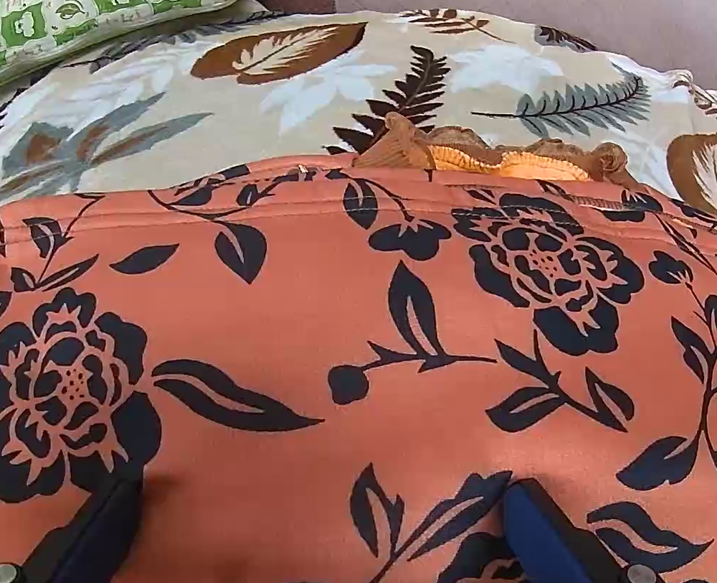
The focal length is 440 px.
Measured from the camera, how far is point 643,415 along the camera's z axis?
10.8 cm

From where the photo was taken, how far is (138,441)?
0.103 meters

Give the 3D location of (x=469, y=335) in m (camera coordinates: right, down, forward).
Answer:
(0.033, 0.012, 0.127)

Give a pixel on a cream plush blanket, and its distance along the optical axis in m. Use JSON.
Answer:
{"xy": [290, 79], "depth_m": 0.291}

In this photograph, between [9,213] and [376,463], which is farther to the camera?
[9,213]

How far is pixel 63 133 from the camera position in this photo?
10.08 inches

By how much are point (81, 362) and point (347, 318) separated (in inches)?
3.39

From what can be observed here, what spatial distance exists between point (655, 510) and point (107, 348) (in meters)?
0.171

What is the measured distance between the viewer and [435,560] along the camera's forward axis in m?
0.087

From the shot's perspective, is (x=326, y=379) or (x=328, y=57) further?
(x=328, y=57)

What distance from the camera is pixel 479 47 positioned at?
34.7 centimetres

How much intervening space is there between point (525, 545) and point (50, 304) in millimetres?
168

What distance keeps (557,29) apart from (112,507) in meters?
0.598

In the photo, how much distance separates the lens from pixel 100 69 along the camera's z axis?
0.313m

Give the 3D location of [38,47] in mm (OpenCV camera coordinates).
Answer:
(-289, -249, 290)

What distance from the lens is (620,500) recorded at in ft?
0.301

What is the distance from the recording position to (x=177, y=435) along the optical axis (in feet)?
0.342

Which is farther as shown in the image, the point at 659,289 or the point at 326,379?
the point at 659,289
